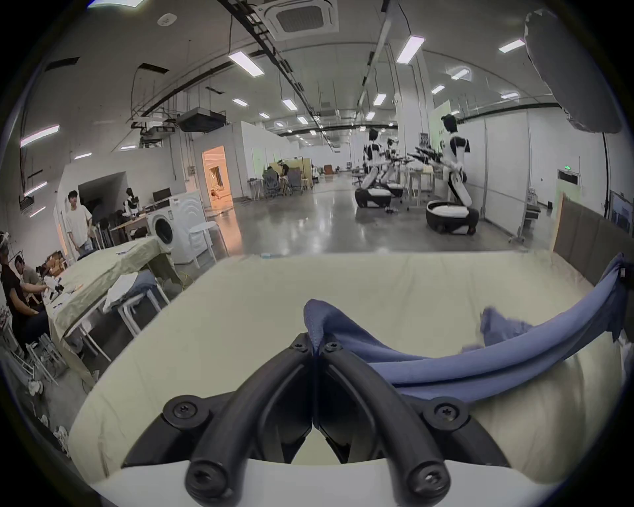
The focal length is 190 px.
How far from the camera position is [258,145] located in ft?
21.80

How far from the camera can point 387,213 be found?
3201mm

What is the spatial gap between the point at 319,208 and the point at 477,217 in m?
3.15

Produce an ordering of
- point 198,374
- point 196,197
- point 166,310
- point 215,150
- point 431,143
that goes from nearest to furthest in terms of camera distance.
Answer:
point 198,374, point 166,310, point 196,197, point 431,143, point 215,150

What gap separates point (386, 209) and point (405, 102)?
13.626ft

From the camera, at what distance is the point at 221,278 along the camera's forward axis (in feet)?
2.30

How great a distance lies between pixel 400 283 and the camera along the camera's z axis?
55.1 cm

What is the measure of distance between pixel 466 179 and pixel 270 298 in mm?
2710

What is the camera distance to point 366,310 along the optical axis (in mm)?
466

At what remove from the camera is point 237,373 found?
0.32 m

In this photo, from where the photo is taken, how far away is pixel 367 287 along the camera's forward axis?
0.56 m

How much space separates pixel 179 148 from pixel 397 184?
7.66 meters

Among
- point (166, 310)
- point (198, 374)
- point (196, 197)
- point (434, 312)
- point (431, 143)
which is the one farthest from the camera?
point (431, 143)

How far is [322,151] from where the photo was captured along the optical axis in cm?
698.8

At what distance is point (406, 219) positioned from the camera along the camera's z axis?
9.119 feet

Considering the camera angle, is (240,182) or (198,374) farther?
(240,182)

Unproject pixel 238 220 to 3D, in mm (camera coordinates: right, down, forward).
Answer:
(-1838, -795, 4097)

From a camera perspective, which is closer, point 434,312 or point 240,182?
point 434,312

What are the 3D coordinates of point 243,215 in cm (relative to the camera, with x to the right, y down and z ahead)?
(-192.0, -101.1, 456.1)

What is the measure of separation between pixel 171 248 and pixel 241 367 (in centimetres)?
232.0

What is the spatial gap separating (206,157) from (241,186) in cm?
226.2

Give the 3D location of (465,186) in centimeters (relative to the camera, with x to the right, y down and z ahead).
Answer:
(300.0, -137.3, 286.7)

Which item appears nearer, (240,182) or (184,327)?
(184,327)
